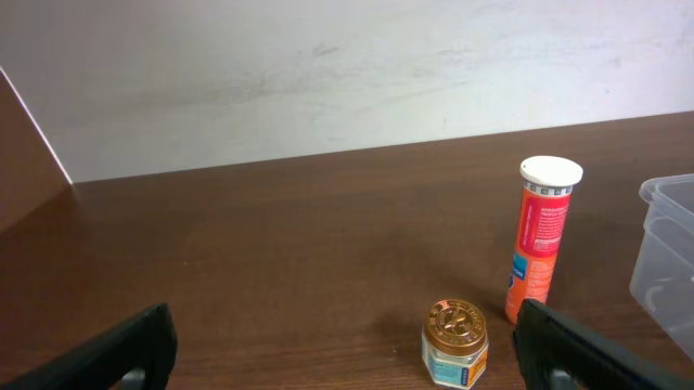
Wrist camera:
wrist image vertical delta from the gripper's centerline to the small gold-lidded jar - 10.2cm down
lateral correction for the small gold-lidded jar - right
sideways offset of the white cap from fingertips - 12.7cm to the right
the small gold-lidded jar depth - 22.1cm
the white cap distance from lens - 21.9cm
